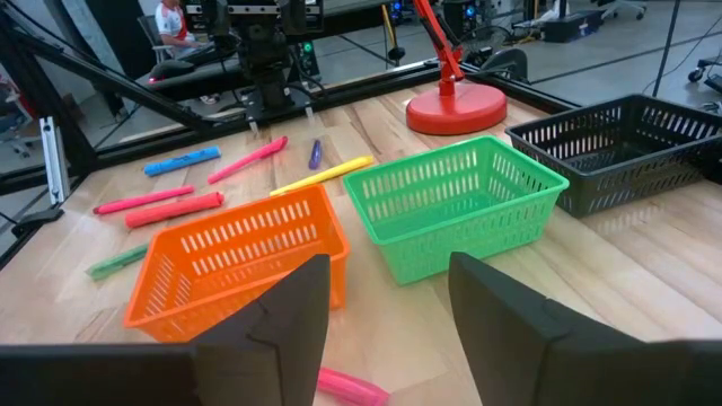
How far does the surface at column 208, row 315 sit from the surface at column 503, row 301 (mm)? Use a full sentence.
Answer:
The vector from the surface at column 503, row 301 to the surface at column 208, row 315 has a length of 217 mm.
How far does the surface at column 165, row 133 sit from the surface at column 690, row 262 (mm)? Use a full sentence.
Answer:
The vector from the surface at column 690, row 262 to the surface at column 165, row 133 has a length of 783 mm.
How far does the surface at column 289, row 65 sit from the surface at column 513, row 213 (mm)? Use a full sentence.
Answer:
The vector from the surface at column 513, row 213 to the surface at column 289, row 65 has a length of 543 mm.
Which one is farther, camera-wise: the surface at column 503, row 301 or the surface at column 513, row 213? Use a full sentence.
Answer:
When the surface at column 503, row 301 and the surface at column 513, row 213 are compared by camera distance, the farther is the surface at column 513, row 213.
